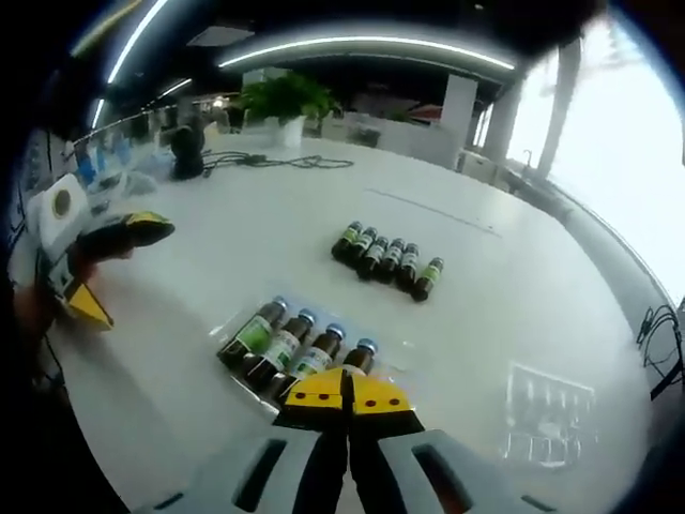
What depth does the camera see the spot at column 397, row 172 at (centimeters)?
61.9 centimeters
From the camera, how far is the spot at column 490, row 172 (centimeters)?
219.2 centimeters
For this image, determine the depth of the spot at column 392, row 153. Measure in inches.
35.7 inches
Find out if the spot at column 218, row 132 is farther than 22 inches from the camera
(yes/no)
yes
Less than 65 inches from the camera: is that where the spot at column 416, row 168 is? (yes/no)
yes
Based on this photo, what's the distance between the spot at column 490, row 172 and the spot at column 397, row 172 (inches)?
91.0 inches
